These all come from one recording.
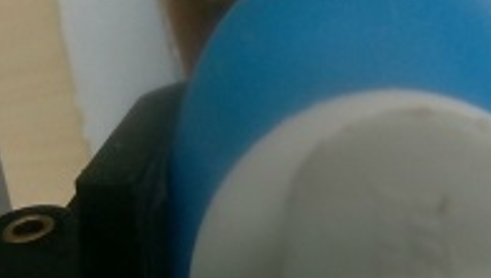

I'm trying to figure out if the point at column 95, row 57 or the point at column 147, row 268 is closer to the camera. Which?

The point at column 147, row 268.

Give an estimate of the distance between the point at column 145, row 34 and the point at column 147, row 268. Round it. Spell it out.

Thirty-six centimetres.

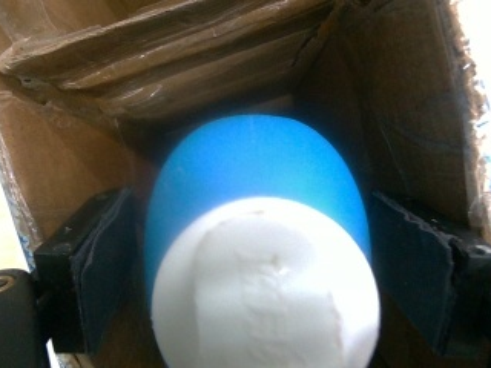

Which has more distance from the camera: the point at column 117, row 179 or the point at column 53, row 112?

The point at column 117, row 179.

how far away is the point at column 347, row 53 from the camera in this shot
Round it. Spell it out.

Twelve centimetres.

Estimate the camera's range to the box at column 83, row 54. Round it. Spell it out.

Nine centimetres.

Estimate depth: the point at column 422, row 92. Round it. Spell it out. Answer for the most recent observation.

Eight centimetres.

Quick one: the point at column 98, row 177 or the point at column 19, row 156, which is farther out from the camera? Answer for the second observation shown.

The point at column 98, row 177.

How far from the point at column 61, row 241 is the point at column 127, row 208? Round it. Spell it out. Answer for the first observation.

One centimetre.

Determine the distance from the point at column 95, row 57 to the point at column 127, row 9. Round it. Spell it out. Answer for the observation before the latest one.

Five centimetres.

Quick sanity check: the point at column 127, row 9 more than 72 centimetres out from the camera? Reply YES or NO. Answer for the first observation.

NO.

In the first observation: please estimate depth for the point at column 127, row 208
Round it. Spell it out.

Eight centimetres.

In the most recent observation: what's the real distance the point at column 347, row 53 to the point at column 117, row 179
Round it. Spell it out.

Nine centimetres.

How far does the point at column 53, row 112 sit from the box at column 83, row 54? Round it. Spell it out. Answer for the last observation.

Two centimetres.

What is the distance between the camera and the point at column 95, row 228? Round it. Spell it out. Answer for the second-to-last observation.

Eight centimetres.

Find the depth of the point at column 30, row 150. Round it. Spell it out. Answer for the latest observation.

Eight centimetres.

